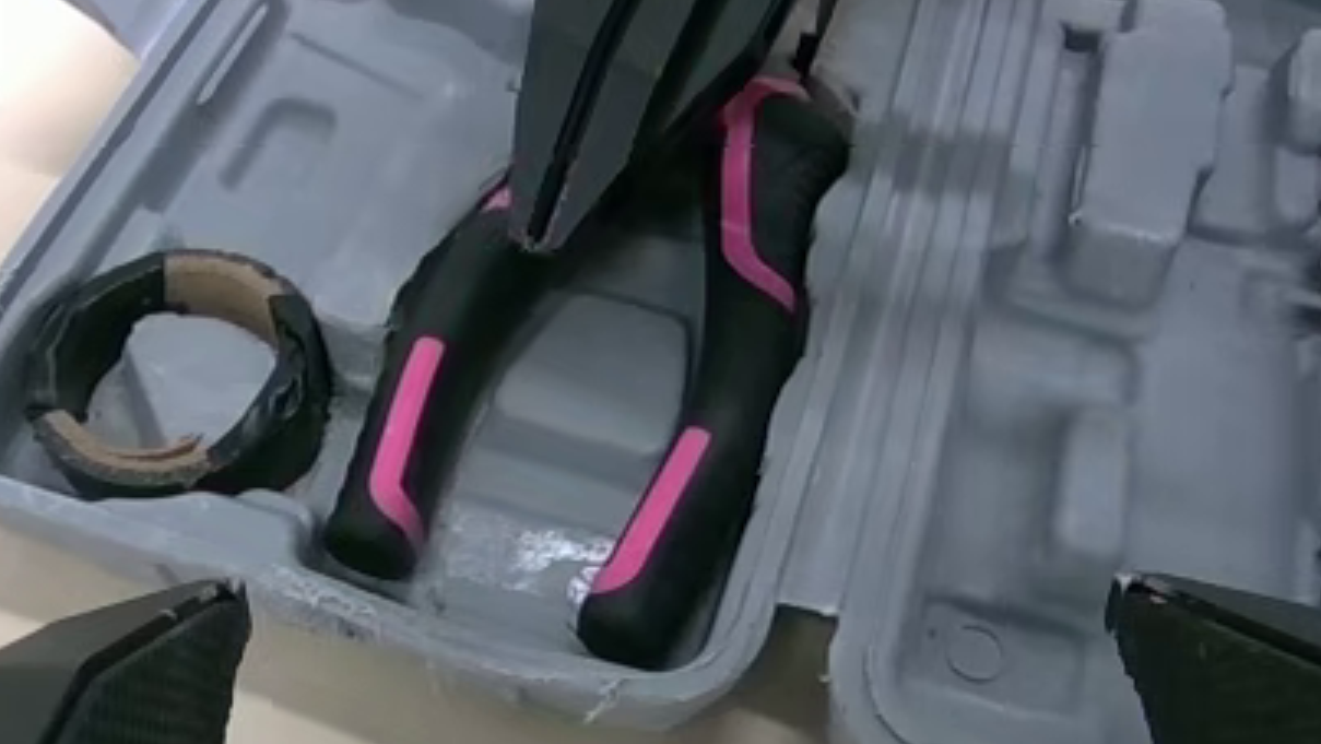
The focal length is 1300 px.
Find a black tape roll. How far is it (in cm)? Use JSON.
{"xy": [270, 447], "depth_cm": 18.3}
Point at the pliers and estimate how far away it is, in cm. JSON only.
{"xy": [771, 158], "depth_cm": 19.7}
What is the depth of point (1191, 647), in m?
0.091
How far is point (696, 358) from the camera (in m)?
0.200
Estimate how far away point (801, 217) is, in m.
0.195
